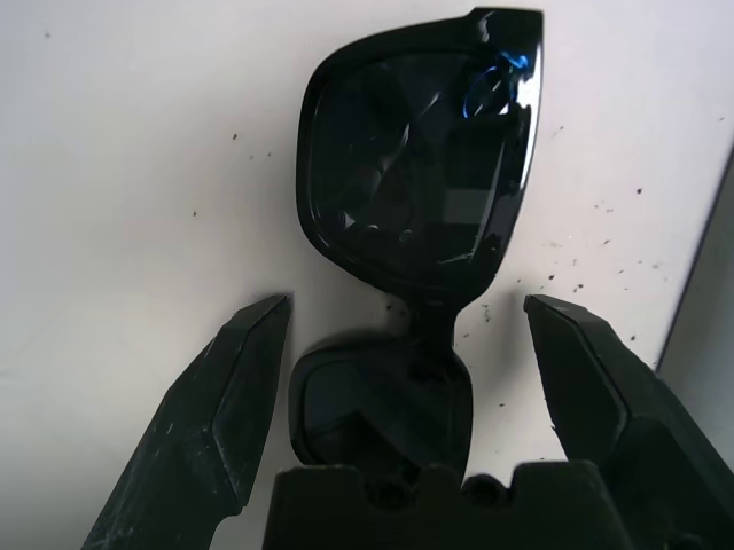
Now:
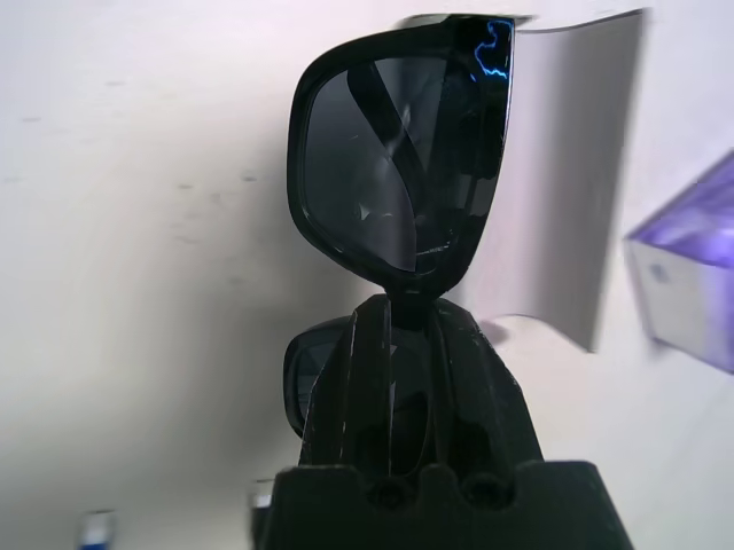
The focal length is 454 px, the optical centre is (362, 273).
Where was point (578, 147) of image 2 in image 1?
out of view
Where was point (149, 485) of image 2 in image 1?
out of view
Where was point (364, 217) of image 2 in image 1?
moved
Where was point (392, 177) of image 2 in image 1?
moved
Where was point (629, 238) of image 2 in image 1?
out of view
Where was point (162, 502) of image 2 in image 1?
out of view
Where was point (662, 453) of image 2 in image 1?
out of view
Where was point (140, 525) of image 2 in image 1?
out of view
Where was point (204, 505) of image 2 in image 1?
out of view
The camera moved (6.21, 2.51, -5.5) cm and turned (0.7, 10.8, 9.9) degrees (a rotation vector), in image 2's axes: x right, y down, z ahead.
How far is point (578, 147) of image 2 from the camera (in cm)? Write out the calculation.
Same point in image 1: out of view, so can't triangulate
Depth by eye ≈ 22.2 cm
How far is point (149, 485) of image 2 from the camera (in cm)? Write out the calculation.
Same point in image 1: out of view, so can't triangulate
Depth by eye ≈ 21.4 cm
